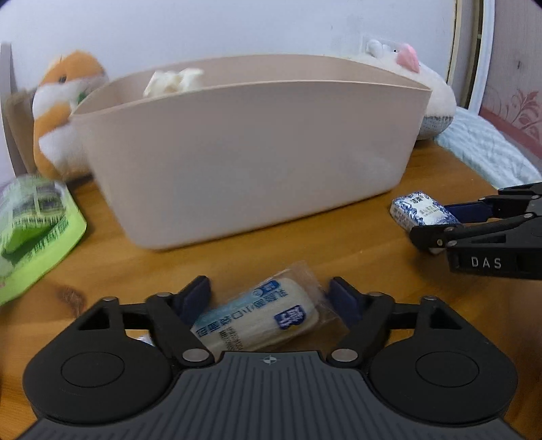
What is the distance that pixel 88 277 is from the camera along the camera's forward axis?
0.160 metres

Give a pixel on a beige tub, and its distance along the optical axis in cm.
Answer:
[251, 159], 14.5 cm

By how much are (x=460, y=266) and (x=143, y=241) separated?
0.687 ft

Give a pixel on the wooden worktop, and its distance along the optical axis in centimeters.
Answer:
(339, 250), 18.7 centimeters

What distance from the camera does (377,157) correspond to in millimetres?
187

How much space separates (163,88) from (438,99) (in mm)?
337

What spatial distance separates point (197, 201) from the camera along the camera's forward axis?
0.505 feet

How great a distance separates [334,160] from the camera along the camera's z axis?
0.171 meters

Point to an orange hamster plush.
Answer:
[64, 112]

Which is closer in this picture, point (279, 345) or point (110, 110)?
point (110, 110)

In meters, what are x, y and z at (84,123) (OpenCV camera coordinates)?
(-0.096, -0.051, 0.097)

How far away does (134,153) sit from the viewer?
0.381ft

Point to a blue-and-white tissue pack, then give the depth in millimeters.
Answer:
(420, 212), 192 millimeters

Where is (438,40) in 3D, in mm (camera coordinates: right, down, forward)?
(507, -552, 488)

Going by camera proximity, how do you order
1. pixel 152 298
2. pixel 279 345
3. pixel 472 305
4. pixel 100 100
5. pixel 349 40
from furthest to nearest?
1. pixel 349 40
2. pixel 100 100
3. pixel 472 305
4. pixel 279 345
5. pixel 152 298

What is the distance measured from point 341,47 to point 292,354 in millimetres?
604

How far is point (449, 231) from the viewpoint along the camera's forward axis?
14.0 centimetres

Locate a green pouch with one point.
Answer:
(34, 223)

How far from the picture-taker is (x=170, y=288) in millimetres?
159

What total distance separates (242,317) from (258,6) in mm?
519

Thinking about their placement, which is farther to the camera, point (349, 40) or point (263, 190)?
point (349, 40)

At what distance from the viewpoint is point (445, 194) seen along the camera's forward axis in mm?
251

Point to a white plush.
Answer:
[441,100]
